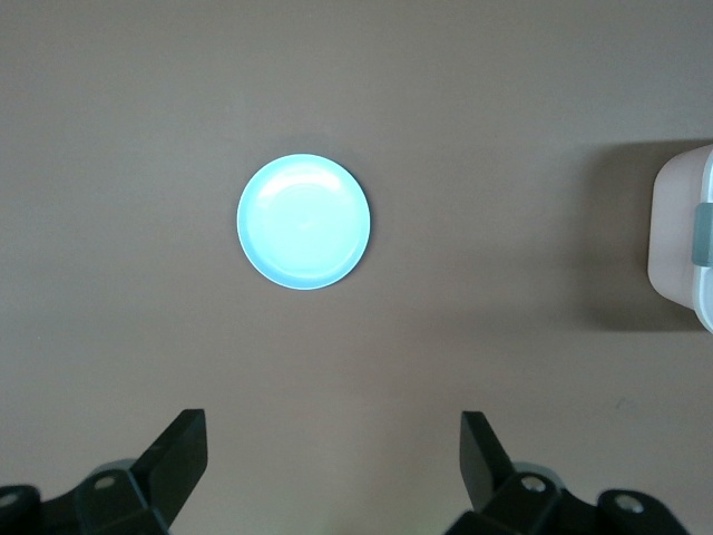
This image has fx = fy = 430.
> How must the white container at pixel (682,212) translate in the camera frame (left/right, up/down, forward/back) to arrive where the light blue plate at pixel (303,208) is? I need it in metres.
0.447 metres to the left, 0.019 metres up, 0.113 metres forward
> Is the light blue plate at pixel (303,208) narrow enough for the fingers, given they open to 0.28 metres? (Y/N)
Y
